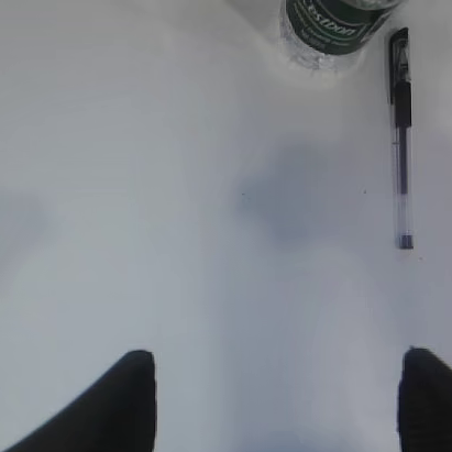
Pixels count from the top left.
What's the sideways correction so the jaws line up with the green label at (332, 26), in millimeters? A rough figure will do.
It comes to 32 mm to the right.
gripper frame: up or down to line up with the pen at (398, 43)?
Go up.
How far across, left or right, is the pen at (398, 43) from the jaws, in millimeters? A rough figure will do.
85 mm to the right, approximately.
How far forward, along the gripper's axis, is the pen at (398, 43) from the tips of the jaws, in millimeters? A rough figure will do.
Something like 298 mm.
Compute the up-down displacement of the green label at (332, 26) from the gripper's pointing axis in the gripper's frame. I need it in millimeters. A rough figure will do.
Jog 78 mm up.
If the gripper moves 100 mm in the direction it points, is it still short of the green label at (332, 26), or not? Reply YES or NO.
YES
